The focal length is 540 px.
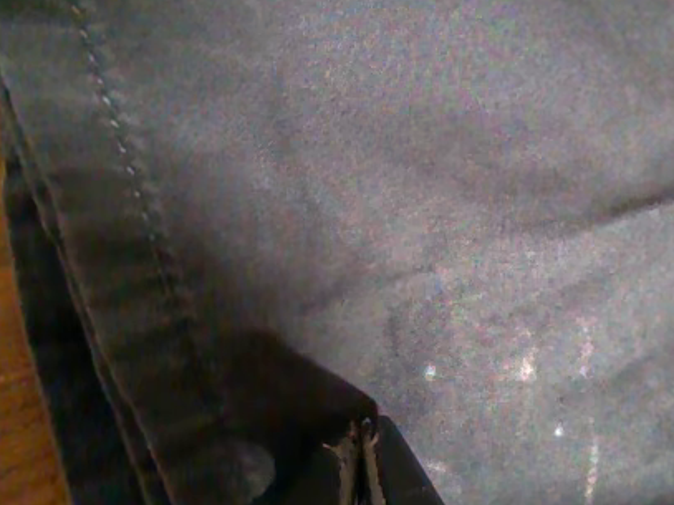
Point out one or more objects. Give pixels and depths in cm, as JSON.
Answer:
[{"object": "navy cloth", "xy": [522, 204], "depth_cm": 11.6}]

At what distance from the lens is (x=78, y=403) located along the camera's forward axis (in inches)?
3.16

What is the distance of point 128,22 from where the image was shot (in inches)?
3.50

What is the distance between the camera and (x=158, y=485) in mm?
83

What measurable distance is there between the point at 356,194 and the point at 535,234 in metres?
0.04

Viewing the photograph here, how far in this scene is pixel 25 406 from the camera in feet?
0.26

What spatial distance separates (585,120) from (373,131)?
58 mm

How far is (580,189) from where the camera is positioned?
0.401ft

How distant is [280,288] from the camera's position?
94 millimetres

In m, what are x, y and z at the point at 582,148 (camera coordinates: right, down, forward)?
(0.058, -0.025, 0.124)

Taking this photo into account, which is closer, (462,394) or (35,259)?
(35,259)

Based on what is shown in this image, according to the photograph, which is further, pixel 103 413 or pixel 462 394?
pixel 462 394

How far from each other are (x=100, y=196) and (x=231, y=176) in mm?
21

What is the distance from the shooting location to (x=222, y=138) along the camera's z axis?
0.09 metres

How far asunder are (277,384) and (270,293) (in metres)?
0.02

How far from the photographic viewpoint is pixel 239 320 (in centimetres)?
9.1

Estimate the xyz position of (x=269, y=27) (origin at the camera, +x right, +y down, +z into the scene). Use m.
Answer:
(-0.012, -0.040, 0.097)
